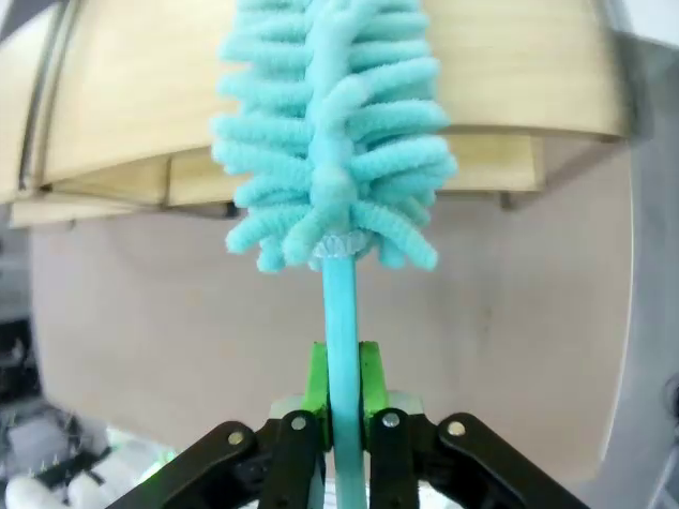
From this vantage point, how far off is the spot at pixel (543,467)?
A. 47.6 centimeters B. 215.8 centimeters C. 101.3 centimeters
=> A
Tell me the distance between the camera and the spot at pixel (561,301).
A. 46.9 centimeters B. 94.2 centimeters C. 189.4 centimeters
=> A
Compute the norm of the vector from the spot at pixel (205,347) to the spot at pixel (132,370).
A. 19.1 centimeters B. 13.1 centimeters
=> A
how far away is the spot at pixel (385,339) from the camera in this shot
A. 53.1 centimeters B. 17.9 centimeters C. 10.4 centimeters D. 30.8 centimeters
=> A
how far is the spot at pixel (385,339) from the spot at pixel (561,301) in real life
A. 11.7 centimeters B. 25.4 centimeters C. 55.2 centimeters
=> B
